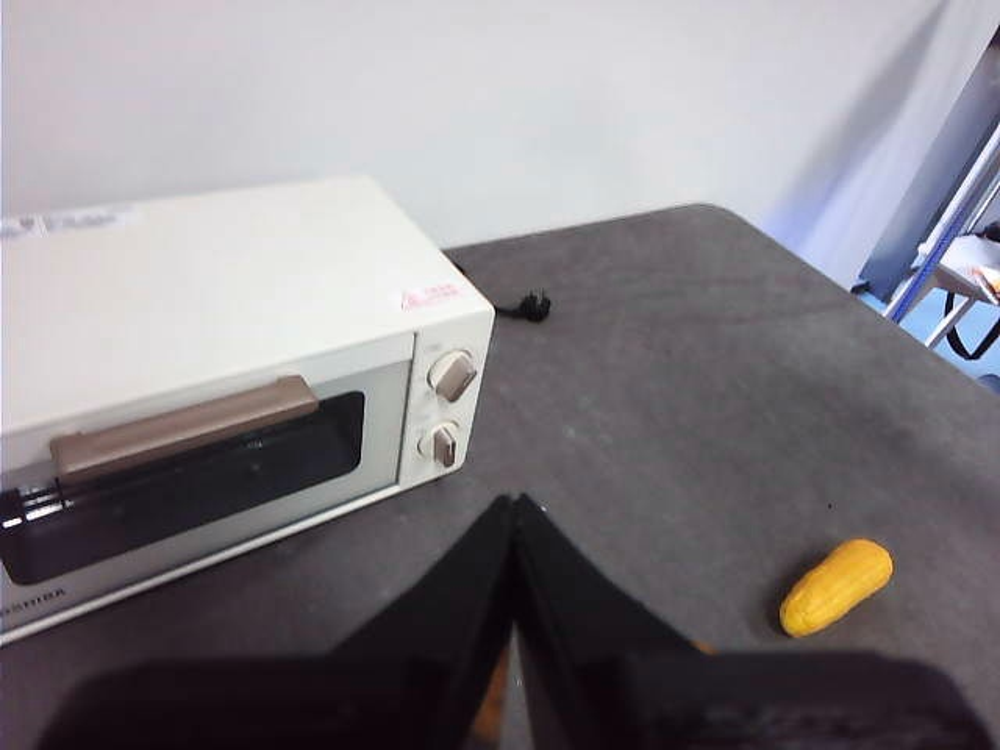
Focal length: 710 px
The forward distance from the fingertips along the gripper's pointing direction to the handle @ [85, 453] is 223 mm.
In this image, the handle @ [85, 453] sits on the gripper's left.
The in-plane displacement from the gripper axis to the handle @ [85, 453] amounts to 219 mm left and 94 mm down.
